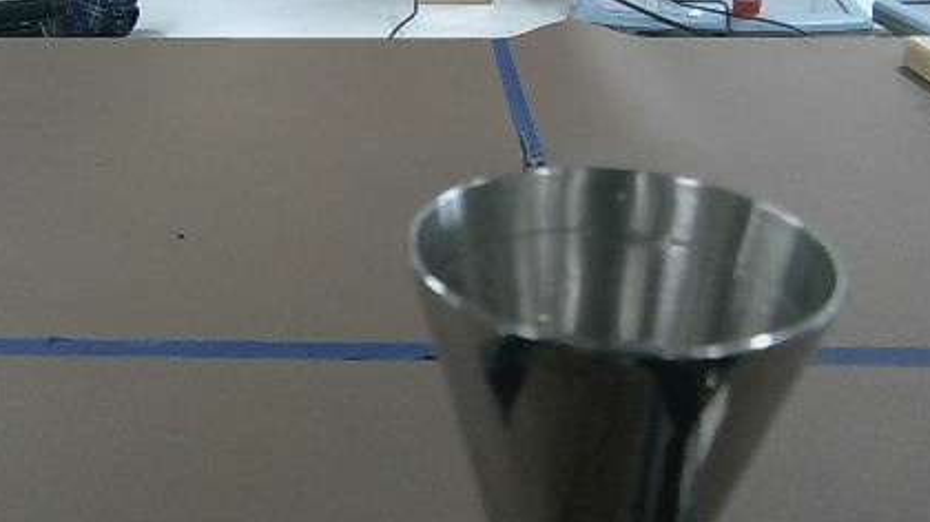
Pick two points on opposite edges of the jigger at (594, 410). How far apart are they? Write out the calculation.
Physical span ≈ 4.1 cm
Endpoints: (467, 448), (815, 345)
Apparent span = √((815 − 467)² + (448 − 345)²) = 363 px
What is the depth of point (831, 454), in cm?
26.8
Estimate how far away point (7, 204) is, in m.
0.433
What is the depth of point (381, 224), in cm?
40.9
